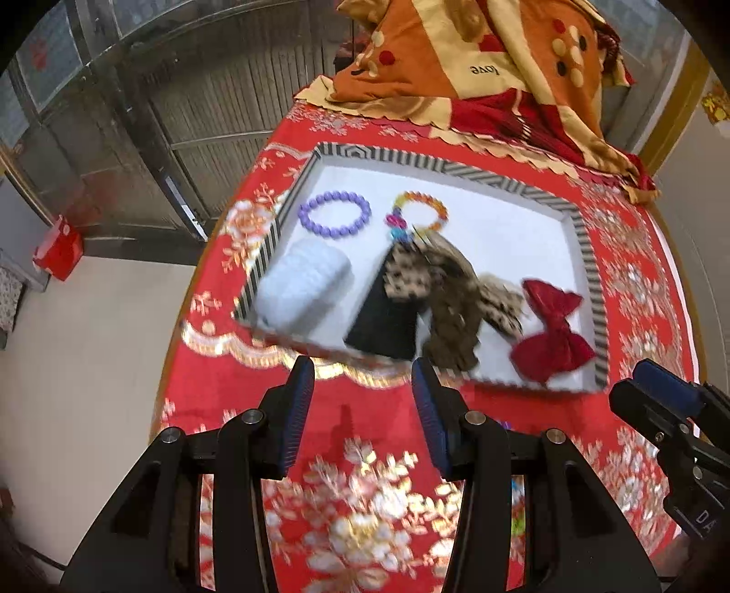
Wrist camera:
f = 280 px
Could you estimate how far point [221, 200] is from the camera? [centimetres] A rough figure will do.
105 centimetres
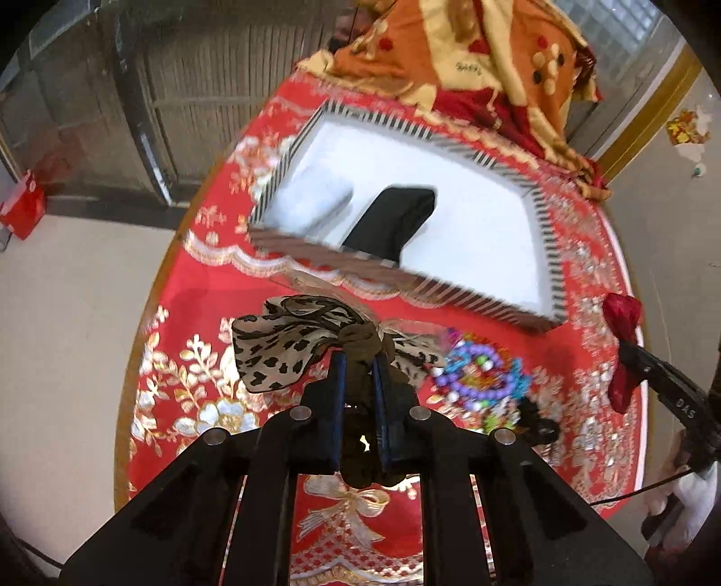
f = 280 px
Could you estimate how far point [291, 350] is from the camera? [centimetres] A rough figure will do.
15 centimetres
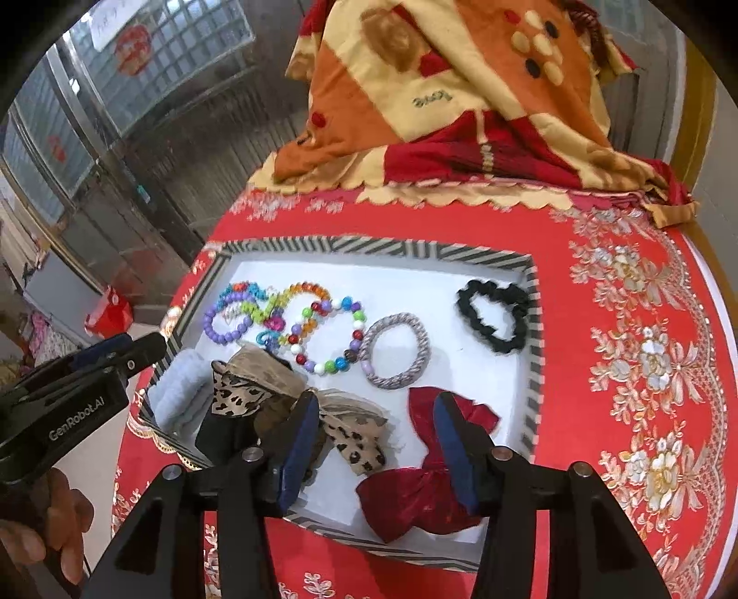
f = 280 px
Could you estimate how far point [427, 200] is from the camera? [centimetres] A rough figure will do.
31 centimetres
